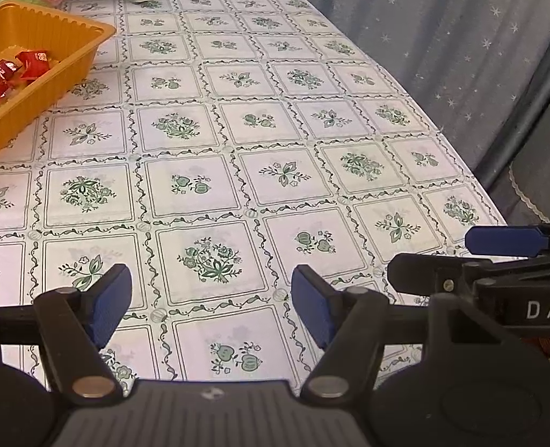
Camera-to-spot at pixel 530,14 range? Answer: 0.943m
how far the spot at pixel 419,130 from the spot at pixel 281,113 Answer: 0.205m
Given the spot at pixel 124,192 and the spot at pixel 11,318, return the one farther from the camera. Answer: The spot at pixel 124,192
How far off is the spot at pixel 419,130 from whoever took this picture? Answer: 0.533m
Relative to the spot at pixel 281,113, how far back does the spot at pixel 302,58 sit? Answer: 0.095m
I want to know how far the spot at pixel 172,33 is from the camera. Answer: 0.550m
